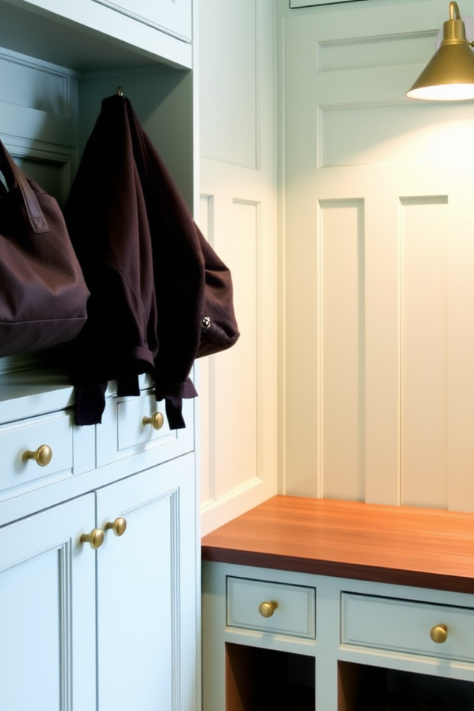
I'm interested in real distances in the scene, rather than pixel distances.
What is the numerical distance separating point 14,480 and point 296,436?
1393mm

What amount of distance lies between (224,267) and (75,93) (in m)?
0.50

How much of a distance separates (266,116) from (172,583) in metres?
1.36

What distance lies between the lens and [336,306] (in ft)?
9.06

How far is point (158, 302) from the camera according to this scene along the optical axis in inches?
75.0

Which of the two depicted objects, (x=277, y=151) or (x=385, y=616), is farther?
(x=277, y=151)

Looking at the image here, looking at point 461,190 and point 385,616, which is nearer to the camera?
point 385,616

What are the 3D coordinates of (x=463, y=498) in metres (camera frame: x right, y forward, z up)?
(0.63, 2.62, -0.40)

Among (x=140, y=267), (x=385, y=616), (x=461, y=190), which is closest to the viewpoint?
(x=140, y=267)

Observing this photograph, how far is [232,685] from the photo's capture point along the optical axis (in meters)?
2.33

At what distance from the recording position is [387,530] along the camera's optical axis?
245 centimetres

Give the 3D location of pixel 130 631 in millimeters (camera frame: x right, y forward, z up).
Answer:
(-209, 1904, -544)

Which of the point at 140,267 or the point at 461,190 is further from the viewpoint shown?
the point at 461,190

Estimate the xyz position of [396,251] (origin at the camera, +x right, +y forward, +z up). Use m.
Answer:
(0.45, 2.66, 0.29)

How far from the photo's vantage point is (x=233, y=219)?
2.53 m

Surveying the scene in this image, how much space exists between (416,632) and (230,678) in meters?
0.48

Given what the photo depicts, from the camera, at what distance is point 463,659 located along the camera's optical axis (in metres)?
2.11

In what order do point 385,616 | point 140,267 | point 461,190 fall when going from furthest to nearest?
point 461,190 → point 385,616 → point 140,267

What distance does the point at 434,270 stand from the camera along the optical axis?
8.64ft

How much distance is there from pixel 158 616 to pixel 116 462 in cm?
39

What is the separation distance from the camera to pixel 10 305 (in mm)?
1405

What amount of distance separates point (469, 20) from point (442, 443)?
1.15m

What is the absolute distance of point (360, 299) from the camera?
2.73 metres
